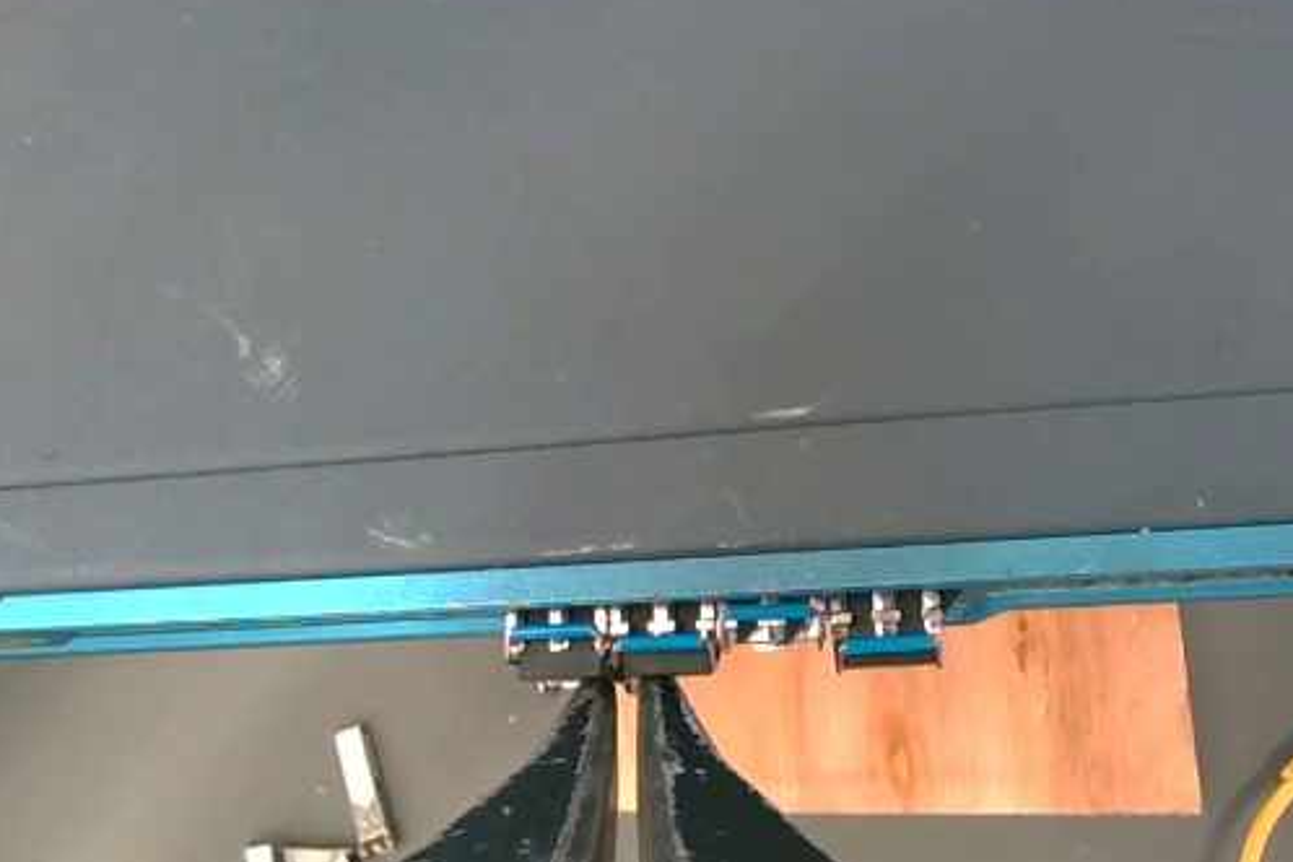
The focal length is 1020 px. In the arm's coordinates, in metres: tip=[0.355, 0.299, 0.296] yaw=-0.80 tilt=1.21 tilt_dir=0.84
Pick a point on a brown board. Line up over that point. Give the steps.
Brown board: pixel (1055, 715)
Spot straight below the gripper: (628, 694)
Offset right in the picture ~ 0.114 m
Offset up in the picture ~ 0.038 m, after correcting for the viewing angle (in raw pixels, the point is below the landing spot)
Picture right, in the arm's axes = (cos(yaw), sin(yaw)) = (cos(-0.80), sin(-0.80)) = (0.697, -0.717)
Picture up, in the arm's axes = (-sin(yaw), cos(yaw)) = (0.717, 0.697)
Move = offset right * picture right + offset up * picture up = 0.114 * (0.697, -0.717) + 0.038 * (0.717, 0.697) = (0.107, -0.055) m
New position = tip + move = (0.355, 0.299) + (0.107, -0.055) = (0.462, 0.244) m
Distance to move = sqrt(0.107**2 + (-0.055)**2) = 0.120 m
Lined up already (within 0.02 m)? 0.120 >= 0.02, so no
